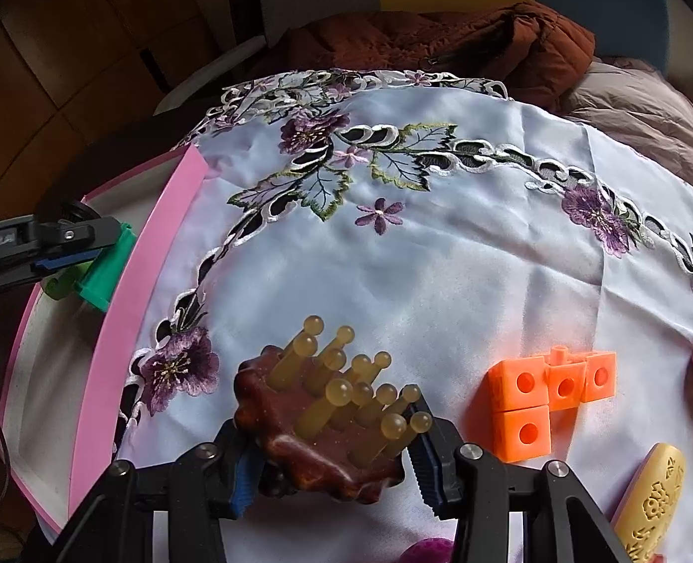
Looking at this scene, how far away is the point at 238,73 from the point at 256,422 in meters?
0.909

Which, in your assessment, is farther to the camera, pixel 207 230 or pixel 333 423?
pixel 207 230

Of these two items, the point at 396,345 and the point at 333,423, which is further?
the point at 396,345

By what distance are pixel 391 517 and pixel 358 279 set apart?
0.109 m

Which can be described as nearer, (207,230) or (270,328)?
(270,328)

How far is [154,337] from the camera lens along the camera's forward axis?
6.33 inches

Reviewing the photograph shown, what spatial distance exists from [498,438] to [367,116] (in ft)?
0.787

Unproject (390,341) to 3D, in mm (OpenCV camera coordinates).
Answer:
(19, 26, 131)

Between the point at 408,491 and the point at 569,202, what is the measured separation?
0.191 metres

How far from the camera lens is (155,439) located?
4.62 inches

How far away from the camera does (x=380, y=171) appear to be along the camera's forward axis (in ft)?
0.616

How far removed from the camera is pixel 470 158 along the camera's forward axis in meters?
0.186

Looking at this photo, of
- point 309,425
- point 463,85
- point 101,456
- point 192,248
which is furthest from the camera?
point 463,85

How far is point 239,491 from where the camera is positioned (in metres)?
0.062

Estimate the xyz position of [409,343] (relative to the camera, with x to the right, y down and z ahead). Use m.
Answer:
(0.027, 0.027, 0.130)

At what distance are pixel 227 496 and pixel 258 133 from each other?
0.273m

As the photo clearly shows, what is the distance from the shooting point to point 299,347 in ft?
0.283

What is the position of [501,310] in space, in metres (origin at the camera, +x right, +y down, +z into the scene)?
(0.073, 0.012, 0.131)

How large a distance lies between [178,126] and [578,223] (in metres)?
0.449

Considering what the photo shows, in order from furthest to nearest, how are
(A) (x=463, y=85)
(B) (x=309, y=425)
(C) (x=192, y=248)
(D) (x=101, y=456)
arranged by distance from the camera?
(A) (x=463, y=85), (C) (x=192, y=248), (D) (x=101, y=456), (B) (x=309, y=425)

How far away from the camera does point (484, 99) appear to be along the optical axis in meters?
0.231

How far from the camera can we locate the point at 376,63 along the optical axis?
0.400 m

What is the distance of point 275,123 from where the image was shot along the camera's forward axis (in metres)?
0.254
